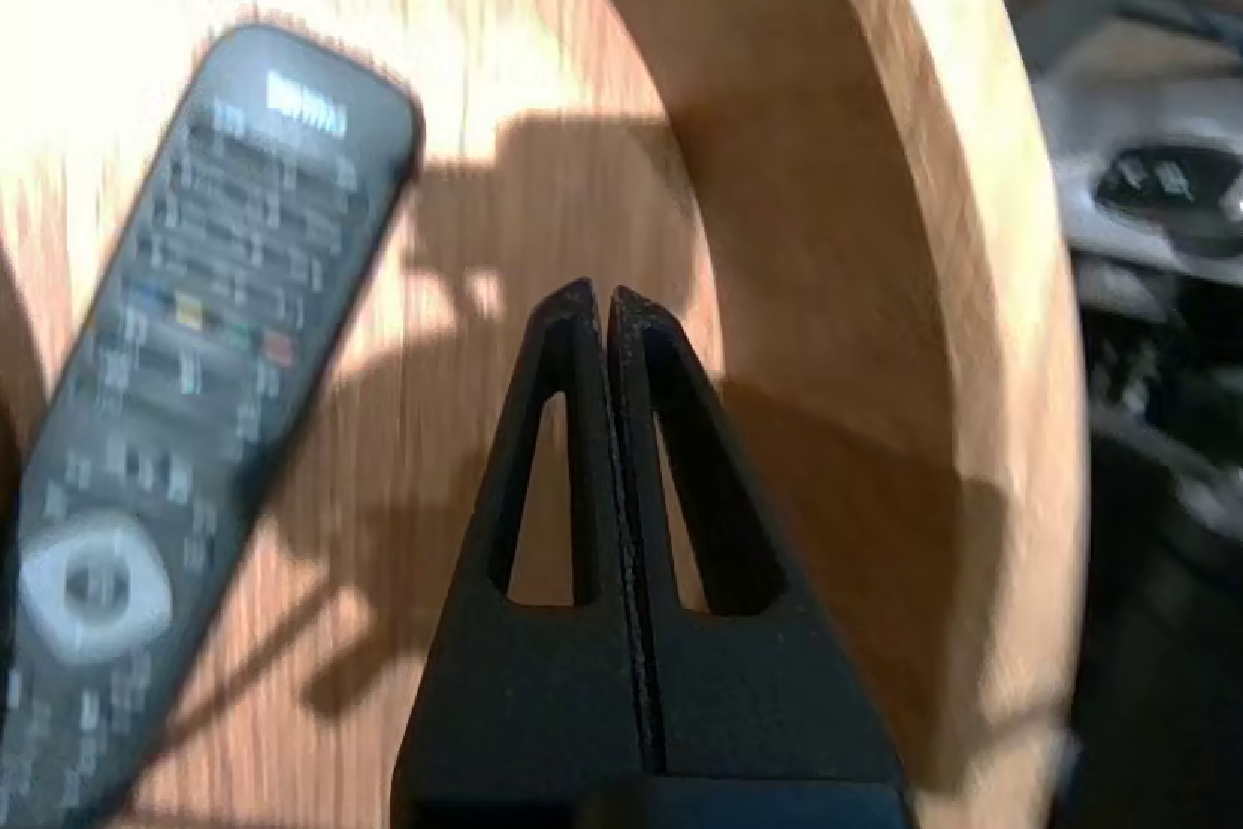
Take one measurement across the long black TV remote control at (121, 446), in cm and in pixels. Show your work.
Physical size ≈ 5.5 cm
Endpoints: (47, 413), (258, 508)
Size in pixels = √((258 - 47)² + (508 - 413)²) = 231 px
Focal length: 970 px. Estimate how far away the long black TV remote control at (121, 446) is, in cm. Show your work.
Distance = focal length · physical size / size in pixels = 970 · 5.5 / 231 = 23.1 cm
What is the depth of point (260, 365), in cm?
22.6
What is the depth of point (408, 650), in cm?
25.4
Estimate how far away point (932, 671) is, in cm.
14.9
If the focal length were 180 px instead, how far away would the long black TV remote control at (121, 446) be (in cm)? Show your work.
Distance = focal length · physical size / size in pixels = 180 · 5.5 / 231 = 4.3 cm
